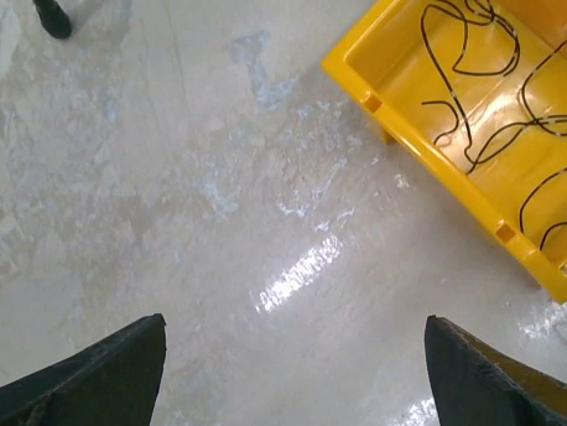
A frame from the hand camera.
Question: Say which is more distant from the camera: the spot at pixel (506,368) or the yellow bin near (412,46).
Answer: the yellow bin near (412,46)

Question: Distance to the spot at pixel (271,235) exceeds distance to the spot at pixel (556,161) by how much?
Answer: 2.0 in

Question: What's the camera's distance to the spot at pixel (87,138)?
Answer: 14.6 in

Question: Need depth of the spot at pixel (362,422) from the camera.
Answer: 12.1 in

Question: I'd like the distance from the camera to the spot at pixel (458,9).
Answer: 11.4 in

